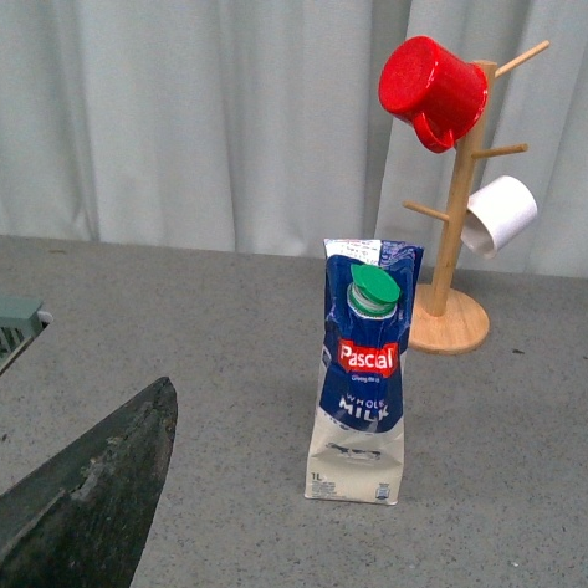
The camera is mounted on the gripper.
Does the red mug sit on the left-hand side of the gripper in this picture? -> nope
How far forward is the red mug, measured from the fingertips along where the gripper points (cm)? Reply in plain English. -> Measured along the approach axis, the fingertips are short of the red mug by 35 cm.
